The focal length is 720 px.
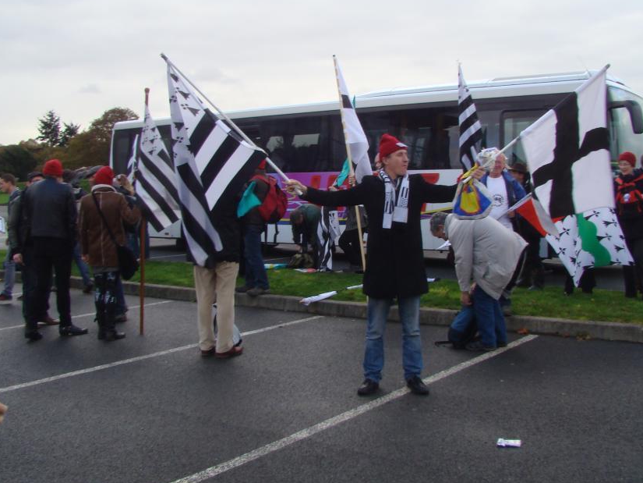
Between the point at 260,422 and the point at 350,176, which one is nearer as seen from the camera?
the point at 260,422

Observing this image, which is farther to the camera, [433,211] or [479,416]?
[433,211]

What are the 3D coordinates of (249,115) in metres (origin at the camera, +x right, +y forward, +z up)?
(-1.75, 17.31, 3.03)

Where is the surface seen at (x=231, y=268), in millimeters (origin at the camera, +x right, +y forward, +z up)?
(-915, 7325, -275)

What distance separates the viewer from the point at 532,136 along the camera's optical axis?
7215mm

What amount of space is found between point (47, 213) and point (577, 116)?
599 cm

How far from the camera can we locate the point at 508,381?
20.1ft

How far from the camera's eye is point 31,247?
8.68 meters

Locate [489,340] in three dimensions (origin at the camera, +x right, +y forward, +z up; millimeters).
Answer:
(1668, 7126, -979)

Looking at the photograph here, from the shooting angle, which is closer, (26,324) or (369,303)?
(369,303)

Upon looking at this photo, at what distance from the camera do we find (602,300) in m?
8.77

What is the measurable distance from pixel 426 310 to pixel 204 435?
426 centimetres

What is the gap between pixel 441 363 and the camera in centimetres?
678

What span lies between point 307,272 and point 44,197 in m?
5.13

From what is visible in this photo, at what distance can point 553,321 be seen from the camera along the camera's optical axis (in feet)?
25.6

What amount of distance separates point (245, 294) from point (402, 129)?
5.92 meters

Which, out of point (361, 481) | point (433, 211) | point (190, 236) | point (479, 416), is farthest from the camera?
point (433, 211)

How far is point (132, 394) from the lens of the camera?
612 centimetres

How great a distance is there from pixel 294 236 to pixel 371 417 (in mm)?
9246

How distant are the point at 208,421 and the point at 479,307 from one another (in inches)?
119

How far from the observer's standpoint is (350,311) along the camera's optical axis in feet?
30.5

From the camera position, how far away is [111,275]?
8.52 m

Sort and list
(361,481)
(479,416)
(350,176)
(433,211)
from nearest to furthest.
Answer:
1. (361,481)
2. (479,416)
3. (350,176)
4. (433,211)
